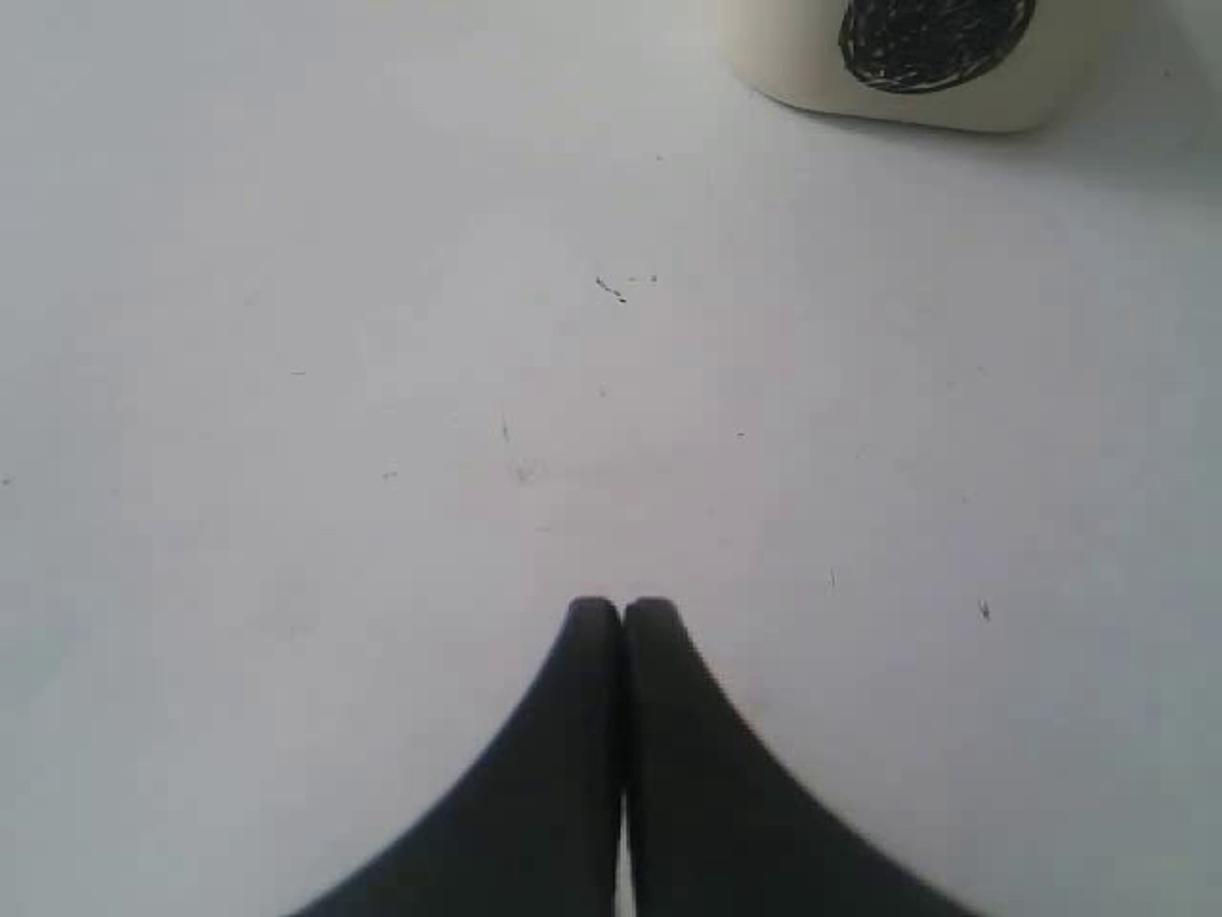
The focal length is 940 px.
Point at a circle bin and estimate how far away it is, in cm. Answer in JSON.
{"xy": [917, 58], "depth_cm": 36.1}
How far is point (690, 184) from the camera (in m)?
0.357
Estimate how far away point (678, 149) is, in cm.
36.9
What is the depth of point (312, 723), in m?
0.218
